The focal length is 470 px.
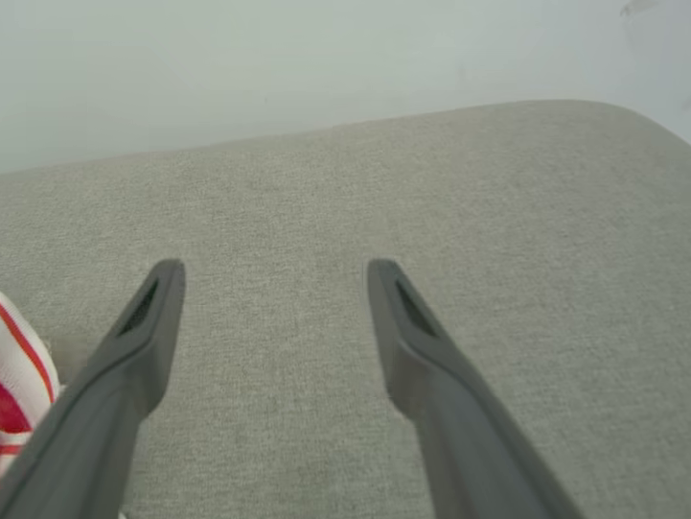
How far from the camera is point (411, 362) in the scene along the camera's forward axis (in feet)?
0.283

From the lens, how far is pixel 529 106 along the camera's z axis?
1.472 ft

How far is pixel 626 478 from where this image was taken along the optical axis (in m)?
0.198

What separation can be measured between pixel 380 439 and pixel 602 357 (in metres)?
0.113

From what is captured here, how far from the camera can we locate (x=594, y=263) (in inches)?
11.09

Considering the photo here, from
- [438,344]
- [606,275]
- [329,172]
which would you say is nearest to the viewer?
[438,344]

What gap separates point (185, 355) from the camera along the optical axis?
232mm

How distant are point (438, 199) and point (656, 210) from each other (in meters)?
0.131

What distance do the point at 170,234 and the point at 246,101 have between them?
0.302 m

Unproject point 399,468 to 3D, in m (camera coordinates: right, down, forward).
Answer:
(0.021, 0.085, 0.198)

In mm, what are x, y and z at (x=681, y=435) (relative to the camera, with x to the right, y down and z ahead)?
(136, 72, 212)

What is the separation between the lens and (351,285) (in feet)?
0.873

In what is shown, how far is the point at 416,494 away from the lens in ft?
0.631

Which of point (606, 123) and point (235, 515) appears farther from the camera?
point (606, 123)

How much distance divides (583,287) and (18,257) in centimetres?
34.9

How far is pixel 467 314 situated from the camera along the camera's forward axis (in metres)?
0.252

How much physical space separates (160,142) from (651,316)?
519 millimetres

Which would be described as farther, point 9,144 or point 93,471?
point 9,144

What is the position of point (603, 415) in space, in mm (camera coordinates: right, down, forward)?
(108, 66, 217)

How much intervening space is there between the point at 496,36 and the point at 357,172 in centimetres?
31.7

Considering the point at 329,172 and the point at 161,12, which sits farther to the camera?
the point at 161,12

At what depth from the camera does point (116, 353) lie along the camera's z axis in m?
0.076

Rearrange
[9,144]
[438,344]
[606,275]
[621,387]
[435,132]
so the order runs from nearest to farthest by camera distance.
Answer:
[438,344]
[621,387]
[606,275]
[435,132]
[9,144]
